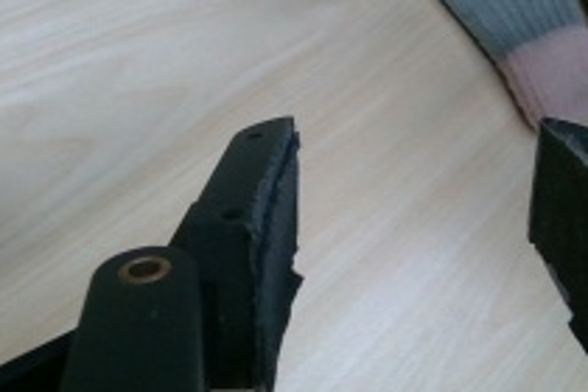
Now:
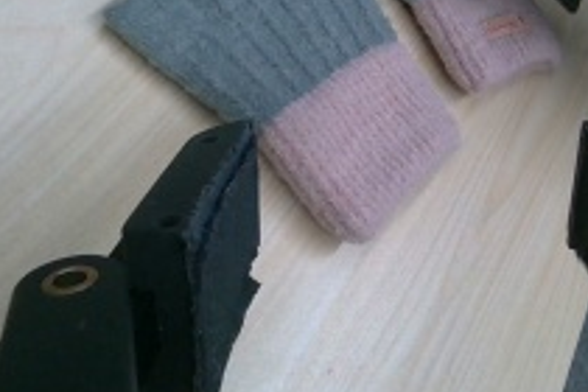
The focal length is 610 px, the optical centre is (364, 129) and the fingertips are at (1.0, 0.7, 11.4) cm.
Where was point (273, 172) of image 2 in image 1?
[503, 84]
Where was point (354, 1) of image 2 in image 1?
out of view
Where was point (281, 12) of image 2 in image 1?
out of view
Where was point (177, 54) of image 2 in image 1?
[462, 0]
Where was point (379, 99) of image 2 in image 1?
[572, 56]
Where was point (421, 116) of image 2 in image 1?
out of view
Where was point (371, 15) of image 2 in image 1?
[569, 4]
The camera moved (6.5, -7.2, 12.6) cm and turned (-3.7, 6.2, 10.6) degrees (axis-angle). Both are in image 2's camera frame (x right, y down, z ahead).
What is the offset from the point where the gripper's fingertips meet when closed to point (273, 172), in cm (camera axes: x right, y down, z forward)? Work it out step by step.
In image 1: (503, 84)
Lens distortion: small
With the camera's turn undone = (503, 84) rotated by (3.7, -6.2, -10.6) degrees = (422, 27)
Disparity in x = 422 - 273 = 149 px
Pixels from centre = 422 - 364 = 58 px
Depth = (focal length * move right - pixels from centre * move ahead) / disparity = (610 * 6.5 - 58 * 12.6) / 149 = (3965 - 730.8) / 149 = 3234.2 / 149 = 21.7 cm
Right of the camera = (x - centre x) * depth / focal length = (273 - 364) * 21.7 / 610 = -3.2 cm
Down from the camera = (y - centre y) * depth / focal length = (172 - 129) * 21.7 / 610 = 1.5 cm
From the fingertips = (right, down, depth) - fingertips = (-3.2, 1.5, 21.7) - (1.0, 0.7, 11.4) = (-4.2, 0.8, 10.3) cm
Would the fingertips close on that exact spot? no
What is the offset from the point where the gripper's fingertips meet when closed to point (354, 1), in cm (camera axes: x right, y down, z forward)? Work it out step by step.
In image 1: out of view, so can't triangulate
Estimated depth ≈ 25.2 cm
Right of the camera = (x - centre x) * depth / focal length = (354 - 364) * 25.2 / 610 = -0.4 cm
Down from the camera = (y - centre y) * depth / focal length = (1 - 129) * 25.2 / 610 = -5.3 cm
From the fingertips = (right, down, depth) - fingertips = (-0.4, -5.3, 25.2) - (1.0, 0.7, 11.4) = (-1.4, -6.0, 13.8) cm
Would the fingertips close on that exact spot? no
